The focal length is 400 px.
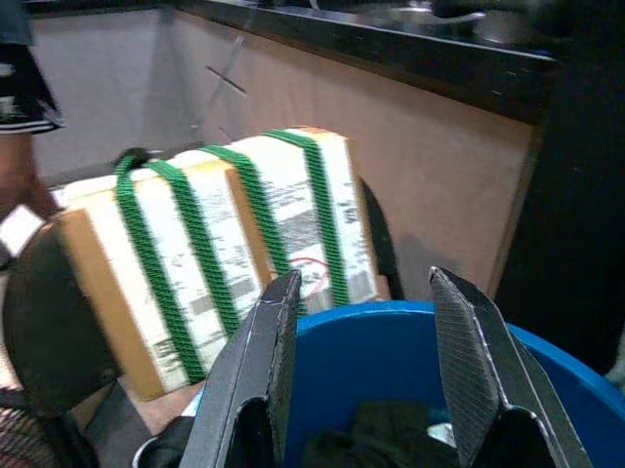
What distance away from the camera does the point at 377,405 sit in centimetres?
35.9

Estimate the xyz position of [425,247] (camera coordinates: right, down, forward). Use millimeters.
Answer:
(148, 17, 562)

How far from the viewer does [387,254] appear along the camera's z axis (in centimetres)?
48.8

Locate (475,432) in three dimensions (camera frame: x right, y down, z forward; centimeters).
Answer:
(2.8, 3.6, 7.3)

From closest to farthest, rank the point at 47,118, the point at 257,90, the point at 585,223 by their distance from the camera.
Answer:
the point at 585,223
the point at 257,90
the point at 47,118

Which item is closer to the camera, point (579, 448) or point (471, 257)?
point (579, 448)

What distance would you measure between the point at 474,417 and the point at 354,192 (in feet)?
0.958

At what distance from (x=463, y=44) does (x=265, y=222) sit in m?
0.254

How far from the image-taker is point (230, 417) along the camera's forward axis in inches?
2.52

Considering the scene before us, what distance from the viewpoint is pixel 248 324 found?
0.083 meters

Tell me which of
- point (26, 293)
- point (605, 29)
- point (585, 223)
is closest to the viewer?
point (605, 29)

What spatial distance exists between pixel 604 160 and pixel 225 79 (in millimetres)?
1114

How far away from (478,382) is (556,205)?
0.276 m

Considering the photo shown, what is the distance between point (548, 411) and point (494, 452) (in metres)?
0.012

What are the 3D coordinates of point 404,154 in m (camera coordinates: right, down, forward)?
(0.114, -0.108, 0.537)

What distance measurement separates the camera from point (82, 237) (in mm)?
267

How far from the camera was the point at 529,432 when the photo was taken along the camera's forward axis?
64mm

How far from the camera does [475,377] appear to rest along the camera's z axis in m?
0.075

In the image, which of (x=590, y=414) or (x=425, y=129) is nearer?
(x=590, y=414)

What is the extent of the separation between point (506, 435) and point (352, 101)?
1.963ft

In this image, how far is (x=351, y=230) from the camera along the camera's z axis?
0.361 meters

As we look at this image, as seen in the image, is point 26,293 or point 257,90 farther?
point 257,90

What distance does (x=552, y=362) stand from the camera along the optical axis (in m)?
0.273
